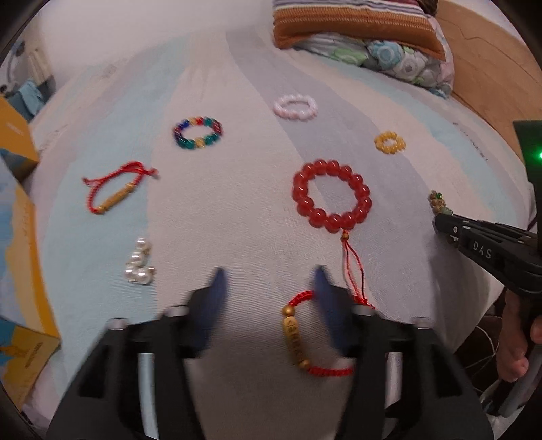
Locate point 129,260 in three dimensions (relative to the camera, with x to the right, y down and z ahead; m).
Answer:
(-0.106, 0.029, 0.131)

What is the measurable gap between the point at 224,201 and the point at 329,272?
0.10 metres

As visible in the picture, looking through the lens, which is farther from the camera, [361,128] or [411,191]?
[361,128]

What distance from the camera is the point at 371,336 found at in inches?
2.45

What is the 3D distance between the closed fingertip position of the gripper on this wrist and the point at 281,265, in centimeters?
1.5

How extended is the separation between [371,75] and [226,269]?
0.71m

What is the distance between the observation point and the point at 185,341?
6.5 cm

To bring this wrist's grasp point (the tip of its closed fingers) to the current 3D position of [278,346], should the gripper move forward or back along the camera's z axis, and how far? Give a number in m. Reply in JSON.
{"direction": "back", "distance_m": 0.018}

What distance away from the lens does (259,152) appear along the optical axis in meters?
0.20

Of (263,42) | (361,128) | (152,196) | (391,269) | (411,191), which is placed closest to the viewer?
(391,269)

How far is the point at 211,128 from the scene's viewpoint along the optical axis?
0.734 ft

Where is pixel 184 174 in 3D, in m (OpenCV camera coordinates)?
(-0.079, -0.045, 0.179)

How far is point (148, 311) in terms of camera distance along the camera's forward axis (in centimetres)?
11.6

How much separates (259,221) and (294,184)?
4.8cm

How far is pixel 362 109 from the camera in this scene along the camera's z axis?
28.8 cm

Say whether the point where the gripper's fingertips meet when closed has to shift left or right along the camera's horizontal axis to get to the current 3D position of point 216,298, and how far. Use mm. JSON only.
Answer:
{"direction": "left", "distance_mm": 27}

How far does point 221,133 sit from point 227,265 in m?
0.15

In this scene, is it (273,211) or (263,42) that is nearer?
(273,211)

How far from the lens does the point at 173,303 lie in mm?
122

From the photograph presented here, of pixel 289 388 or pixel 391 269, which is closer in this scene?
pixel 289 388

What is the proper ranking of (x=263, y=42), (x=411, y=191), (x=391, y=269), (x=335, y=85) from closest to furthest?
(x=391, y=269) < (x=411, y=191) < (x=335, y=85) < (x=263, y=42)

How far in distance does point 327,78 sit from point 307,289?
463 millimetres

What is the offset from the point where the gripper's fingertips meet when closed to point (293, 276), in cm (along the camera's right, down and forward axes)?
(1.7, 0.2, 0.7)

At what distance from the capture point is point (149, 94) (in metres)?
0.32

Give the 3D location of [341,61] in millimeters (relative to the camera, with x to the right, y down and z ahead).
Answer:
(274, -605, 574)

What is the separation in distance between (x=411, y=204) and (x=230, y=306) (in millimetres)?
196

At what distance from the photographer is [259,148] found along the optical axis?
0.20 m
